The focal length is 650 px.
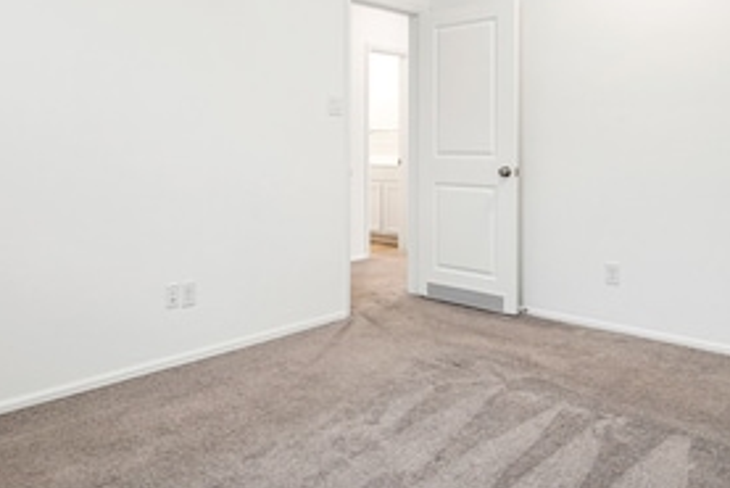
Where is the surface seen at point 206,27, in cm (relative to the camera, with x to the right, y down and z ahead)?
(-85, -115, 327)

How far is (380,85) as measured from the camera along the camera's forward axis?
781cm

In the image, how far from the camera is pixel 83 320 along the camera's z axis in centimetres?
295

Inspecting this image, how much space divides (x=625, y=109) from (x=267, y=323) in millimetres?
2482

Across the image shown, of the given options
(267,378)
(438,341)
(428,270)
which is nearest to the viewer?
(267,378)

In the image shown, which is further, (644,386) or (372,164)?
(372,164)

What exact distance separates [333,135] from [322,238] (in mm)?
648

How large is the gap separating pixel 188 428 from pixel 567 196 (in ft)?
9.10

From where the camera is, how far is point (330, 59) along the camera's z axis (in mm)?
4005

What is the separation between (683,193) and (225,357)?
271cm

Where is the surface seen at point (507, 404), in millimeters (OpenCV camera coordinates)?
(589, 661, 3022)

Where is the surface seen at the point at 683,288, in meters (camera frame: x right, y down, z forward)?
(1.77, 0.21, 3.95)

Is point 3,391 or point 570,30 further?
point 570,30

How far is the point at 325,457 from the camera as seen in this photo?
98.0 inches

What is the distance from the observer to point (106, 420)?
2711mm

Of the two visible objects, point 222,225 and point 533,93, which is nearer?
point 222,225

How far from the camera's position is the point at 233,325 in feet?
11.9

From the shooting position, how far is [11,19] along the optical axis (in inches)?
98.6

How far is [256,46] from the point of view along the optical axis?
11.6ft

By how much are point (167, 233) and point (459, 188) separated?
222 centimetres

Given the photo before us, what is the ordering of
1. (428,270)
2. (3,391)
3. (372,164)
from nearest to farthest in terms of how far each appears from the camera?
(3,391), (428,270), (372,164)

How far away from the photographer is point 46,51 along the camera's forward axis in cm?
264

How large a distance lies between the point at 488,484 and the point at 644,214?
2295mm
